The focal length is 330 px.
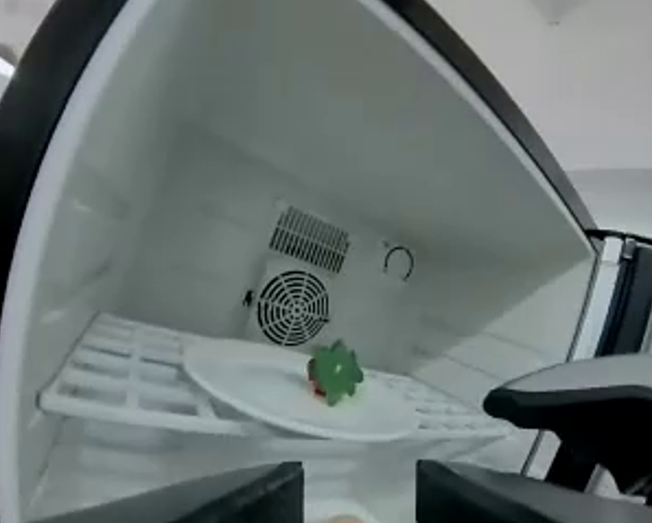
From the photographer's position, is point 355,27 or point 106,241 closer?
point 355,27

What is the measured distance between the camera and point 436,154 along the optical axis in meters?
0.209

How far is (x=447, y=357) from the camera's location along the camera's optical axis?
1.159 feet

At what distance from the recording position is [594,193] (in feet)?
4.690

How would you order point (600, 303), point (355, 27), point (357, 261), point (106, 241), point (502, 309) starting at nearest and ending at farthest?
point (355, 27)
point (106, 241)
point (600, 303)
point (502, 309)
point (357, 261)

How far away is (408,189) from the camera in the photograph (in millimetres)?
277

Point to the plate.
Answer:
[268, 394]

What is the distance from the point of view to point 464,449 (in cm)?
29.1

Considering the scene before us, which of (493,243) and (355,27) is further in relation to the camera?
(493,243)

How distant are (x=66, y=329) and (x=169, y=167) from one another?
0.187 meters

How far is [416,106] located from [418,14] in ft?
0.162

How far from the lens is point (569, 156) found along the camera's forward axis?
4.819 ft

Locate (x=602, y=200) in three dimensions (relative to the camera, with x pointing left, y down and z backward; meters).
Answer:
(-1.418, -0.363, -1.382)

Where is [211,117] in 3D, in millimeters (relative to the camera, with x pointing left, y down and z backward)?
(93, -118, -258)

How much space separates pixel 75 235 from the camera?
10.9 cm

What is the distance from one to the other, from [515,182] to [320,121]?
0.450 feet

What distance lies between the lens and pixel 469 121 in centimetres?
16.6

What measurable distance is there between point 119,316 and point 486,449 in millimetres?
371
